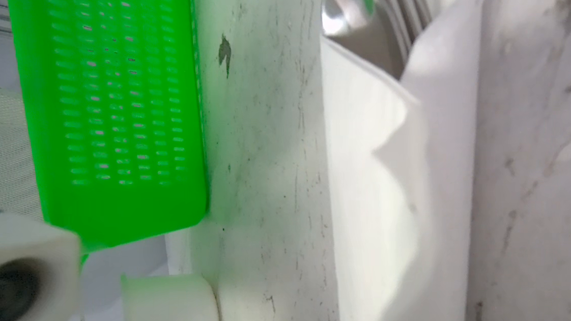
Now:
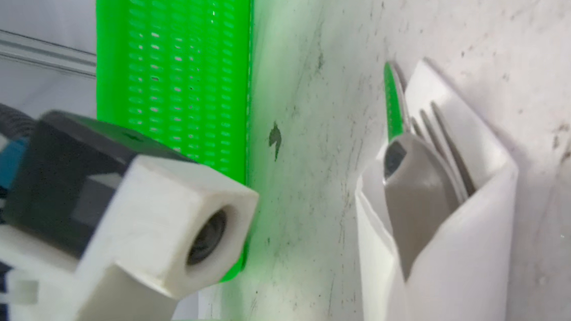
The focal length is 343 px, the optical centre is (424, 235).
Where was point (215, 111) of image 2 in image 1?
[155, 33]
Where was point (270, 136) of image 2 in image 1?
[219, 52]
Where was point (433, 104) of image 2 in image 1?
out of view
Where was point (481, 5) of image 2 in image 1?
out of view
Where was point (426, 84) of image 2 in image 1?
out of view
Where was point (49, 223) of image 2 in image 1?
out of view
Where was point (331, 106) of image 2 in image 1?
out of view
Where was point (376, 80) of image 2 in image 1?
out of view
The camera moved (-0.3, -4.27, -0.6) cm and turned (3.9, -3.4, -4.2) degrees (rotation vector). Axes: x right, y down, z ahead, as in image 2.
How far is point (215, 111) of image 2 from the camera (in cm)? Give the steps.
Match in image 1: (155, 33)
Lens distortion: small, but non-square pixels can throw off triangulation
Estimated depth ≈ 29.3 cm
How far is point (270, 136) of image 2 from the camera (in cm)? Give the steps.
Match in image 1: (219, 52)
Lens distortion: small, but non-square pixels can throw off triangulation
Estimated depth ≈ 26.7 cm
